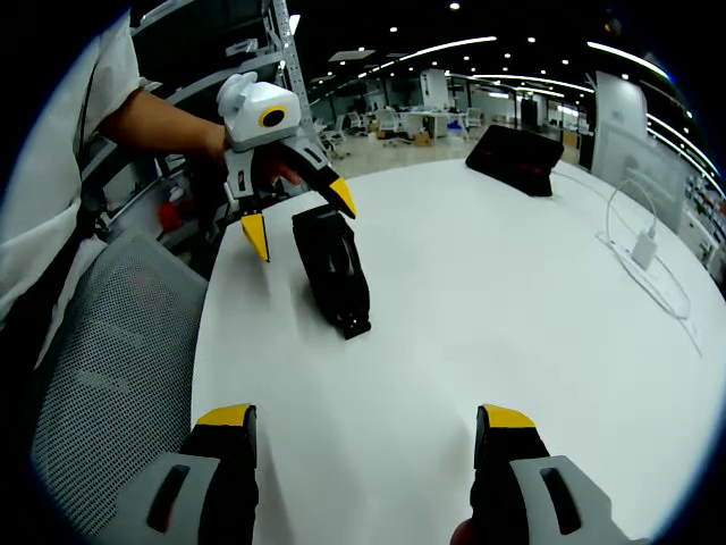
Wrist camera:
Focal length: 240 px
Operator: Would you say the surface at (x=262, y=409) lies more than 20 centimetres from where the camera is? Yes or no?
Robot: no
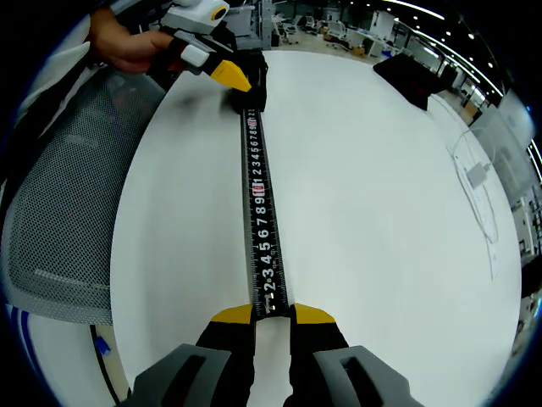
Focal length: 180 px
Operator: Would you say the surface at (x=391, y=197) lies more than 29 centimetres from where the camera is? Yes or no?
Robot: no
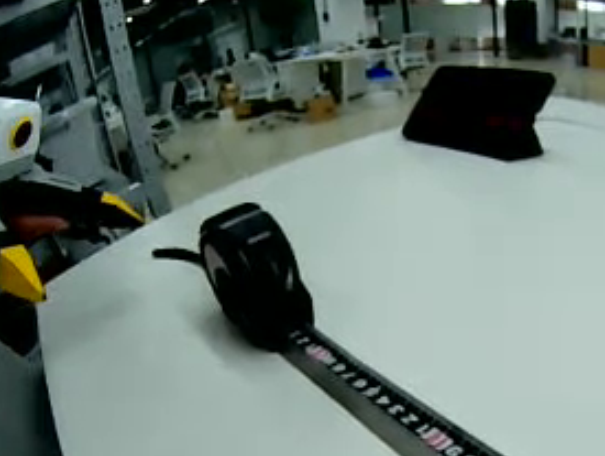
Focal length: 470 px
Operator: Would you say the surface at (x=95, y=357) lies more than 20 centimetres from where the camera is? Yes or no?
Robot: yes
